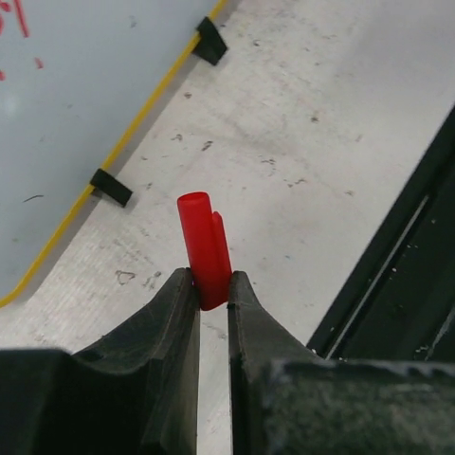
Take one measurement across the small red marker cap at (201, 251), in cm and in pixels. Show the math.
Actual size ≈ 1.3 cm
Edge pixels: (188, 254), (227, 246)
Size in the image = √((227 − 188)² + (254 − 246)²) = 40 px
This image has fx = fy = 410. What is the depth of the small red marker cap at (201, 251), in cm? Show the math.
Depth = focal length × actual size ÷ size in the image = 410 × 1.3 ÷ 40 = 13.3 cm
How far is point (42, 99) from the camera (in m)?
0.24
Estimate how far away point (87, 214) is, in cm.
31.0
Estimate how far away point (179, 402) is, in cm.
7.0
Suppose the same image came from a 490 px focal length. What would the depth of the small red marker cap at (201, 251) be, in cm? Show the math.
Depth = focal length × actual size ÷ size in the image = 490 × 1.3 ÷ 40 = 15.9 cm
